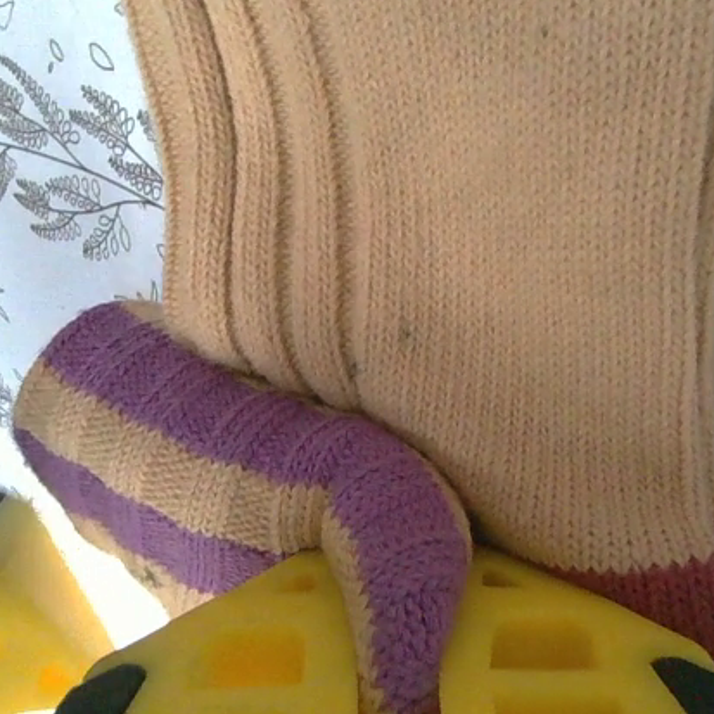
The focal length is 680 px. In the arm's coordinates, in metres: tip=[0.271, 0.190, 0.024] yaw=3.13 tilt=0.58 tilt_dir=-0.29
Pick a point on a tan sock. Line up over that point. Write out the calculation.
Tan sock: pixel (450, 137)
Spot straight below the gripper: (453, 524)
Error right in the image ≈ 0.004 m
Error up in the image ≈ 0.059 m
Image right, in the arm's axes = (cos(yaw), sin(yaw)) = (cos(3.13), sin(3.13)) = (-1.000, 0.012)
Image up, in the arm's axes = (-sin(yaw), cos(yaw)) = (-0.012, -1.000)
Move = error right × image right + error up × image up = 0.004 × (-1.000, 0.012) + 0.059 × (-0.012, -1.000) = (-0.005, -0.059) m
Goal = tip + move = (0.271, 0.190) + (-0.005, -0.059) = (0.266, 0.131) m
Length of the move = √((-0.005)² + (-0.059)²) = 0.059 m
Lined up already (within 0.02 m)? 0.059 ≥ 0.02, so no
